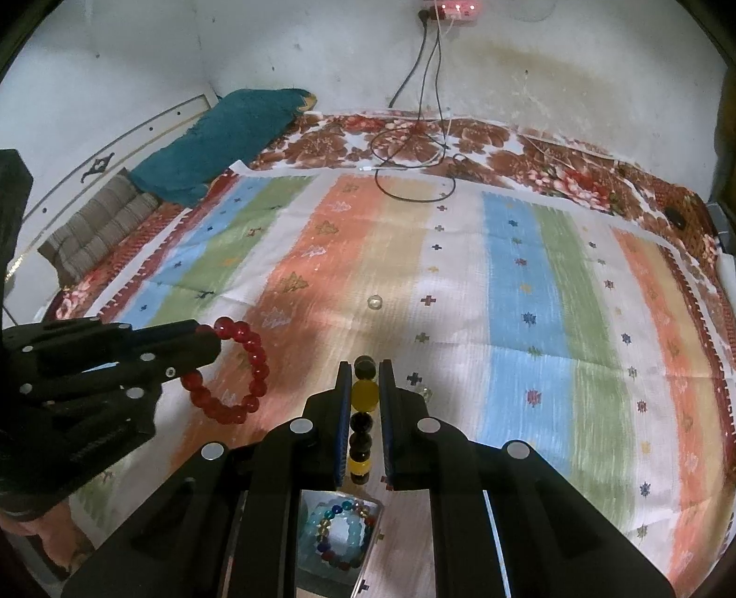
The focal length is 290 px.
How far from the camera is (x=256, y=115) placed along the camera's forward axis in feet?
2.432

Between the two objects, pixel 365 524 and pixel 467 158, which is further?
pixel 467 158

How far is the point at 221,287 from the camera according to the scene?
41.2 cm

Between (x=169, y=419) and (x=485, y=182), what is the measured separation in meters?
0.739

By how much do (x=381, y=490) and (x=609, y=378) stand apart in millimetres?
318

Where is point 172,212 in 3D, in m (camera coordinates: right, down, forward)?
(-0.511, -0.227, 0.604)

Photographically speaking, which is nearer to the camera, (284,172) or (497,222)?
(497,222)

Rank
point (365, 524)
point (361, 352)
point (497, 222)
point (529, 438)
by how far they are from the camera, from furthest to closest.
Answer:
point (497, 222), point (361, 352), point (529, 438), point (365, 524)

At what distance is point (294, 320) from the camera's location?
1.192 ft

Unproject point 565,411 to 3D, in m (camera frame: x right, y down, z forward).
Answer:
(0.226, 0.128, 0.254)

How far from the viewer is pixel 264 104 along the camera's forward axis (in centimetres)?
76.4

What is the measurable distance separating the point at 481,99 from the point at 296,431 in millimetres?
977

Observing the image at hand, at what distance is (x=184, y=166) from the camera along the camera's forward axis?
631mm

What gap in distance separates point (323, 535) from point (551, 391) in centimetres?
28.6

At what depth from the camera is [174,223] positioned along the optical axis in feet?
1.870

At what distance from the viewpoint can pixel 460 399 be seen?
0.922 feet

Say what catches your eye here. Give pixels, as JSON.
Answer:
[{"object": "multicoloured bead bracelet", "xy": [342, 535]}]

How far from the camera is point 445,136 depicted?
719mm
